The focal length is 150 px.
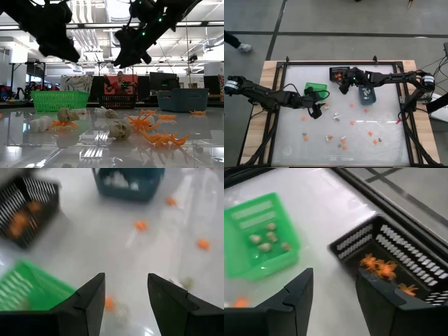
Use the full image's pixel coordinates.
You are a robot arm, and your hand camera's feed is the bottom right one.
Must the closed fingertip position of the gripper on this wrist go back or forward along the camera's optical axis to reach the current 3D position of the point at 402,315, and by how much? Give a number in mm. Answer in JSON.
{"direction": "back", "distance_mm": 51}

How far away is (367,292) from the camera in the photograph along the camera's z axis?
0.087 metres

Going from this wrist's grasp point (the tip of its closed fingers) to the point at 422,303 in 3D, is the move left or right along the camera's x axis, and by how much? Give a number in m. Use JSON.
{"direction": "right", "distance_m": 0.034}

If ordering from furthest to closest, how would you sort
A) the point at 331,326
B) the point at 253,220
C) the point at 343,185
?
the point at 343,185 → the point at 253,220 → the point at 331,326

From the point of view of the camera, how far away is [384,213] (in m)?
0.335

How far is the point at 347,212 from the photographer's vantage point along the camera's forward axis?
0.340 meters

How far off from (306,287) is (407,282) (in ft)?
0.712

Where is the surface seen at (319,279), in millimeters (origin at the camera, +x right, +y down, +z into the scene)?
(-29, 46, 259)

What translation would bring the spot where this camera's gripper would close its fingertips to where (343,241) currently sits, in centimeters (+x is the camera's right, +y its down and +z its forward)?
(0.9, -3.4, 13.1)

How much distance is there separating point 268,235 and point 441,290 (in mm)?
300

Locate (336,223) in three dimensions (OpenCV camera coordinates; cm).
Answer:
(0.1, -6.1, 32.3)

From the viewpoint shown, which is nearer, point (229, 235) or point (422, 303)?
point (422, 303)

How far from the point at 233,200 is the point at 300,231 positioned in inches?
8.52

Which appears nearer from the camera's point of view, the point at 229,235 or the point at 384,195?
the point at 229,235

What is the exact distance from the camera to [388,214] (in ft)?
1.087

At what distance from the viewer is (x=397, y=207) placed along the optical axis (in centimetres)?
33.0

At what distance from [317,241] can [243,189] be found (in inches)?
10.79

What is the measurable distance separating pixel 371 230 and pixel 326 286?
125mm

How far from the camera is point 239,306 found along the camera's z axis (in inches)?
9.05

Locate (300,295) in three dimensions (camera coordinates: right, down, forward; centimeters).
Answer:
(-1.6, 1.9, 6.7)

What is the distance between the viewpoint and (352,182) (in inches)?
14.87

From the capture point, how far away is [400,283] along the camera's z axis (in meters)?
0.250

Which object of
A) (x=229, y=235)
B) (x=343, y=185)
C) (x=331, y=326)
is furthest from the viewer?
(x=343, y=185)

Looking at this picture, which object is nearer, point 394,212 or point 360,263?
point 360,263

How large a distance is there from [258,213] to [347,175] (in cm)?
23.5

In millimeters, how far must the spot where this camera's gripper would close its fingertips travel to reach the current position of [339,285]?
148

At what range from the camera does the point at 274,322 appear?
3.7 centimetres
